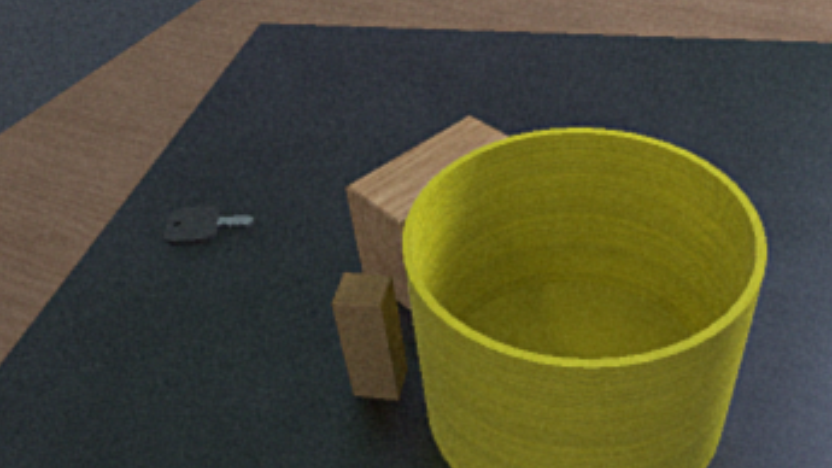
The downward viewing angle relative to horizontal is 41°.
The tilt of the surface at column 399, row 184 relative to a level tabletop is 0°.
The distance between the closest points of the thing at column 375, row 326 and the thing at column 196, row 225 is 0.124 m.
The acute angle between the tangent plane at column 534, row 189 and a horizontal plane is 90°.
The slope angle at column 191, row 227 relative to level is 2°.
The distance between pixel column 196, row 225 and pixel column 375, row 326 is 0.171 m.
